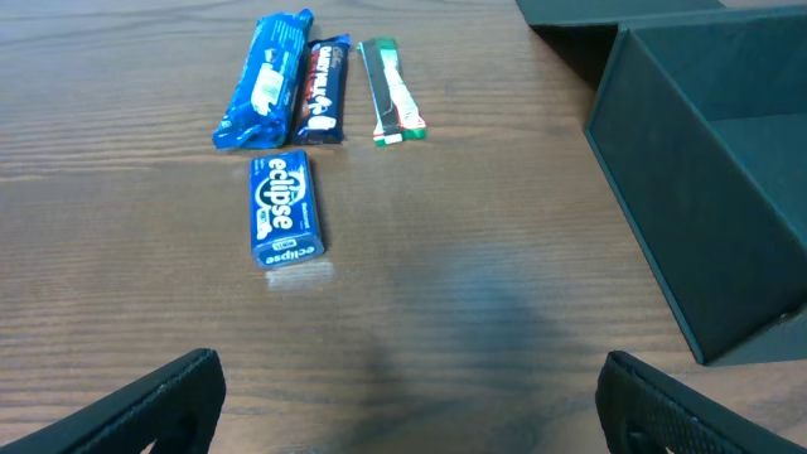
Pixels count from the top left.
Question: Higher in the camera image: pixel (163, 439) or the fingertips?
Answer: the fingertips

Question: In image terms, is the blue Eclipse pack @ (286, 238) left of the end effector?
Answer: yep

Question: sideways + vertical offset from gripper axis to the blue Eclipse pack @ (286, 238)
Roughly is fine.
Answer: 7cm to the left and 4cm down

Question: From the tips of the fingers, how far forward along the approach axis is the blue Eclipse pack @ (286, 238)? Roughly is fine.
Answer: 14cm

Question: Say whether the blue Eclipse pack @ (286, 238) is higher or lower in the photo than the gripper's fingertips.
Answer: higher

